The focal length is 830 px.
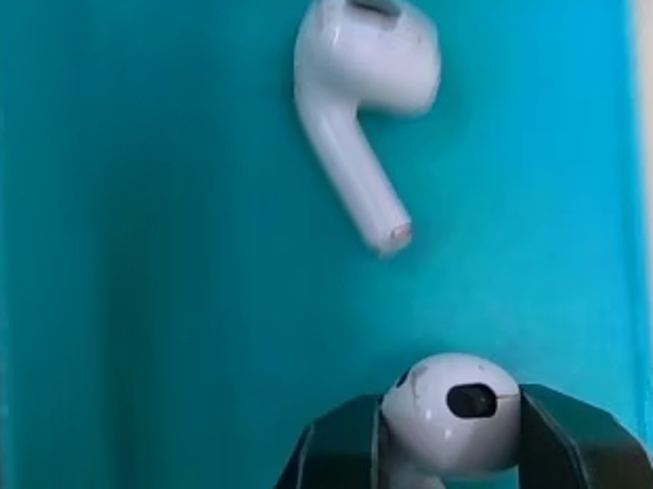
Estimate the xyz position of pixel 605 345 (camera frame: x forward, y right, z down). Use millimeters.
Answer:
(122, 43, 15)

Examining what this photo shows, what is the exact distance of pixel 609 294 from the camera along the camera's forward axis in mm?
123

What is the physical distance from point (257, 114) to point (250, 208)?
0.045ft

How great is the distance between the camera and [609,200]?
12.4 cm

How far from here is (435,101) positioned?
0.124m

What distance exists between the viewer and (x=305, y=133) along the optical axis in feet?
0.392

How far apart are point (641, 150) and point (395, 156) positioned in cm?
3.8

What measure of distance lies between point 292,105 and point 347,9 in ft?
0.059

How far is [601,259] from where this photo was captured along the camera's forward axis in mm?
123

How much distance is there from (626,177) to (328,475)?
3.01 inches

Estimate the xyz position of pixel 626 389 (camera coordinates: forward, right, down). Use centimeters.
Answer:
(12.1, 4.6, 2.2)

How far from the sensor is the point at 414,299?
0.400 feet

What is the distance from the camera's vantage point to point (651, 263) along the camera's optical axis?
12.5cm

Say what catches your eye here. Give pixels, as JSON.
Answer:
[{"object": "tray", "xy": [162, 462]}]

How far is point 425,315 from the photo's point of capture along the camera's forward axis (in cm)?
12.2
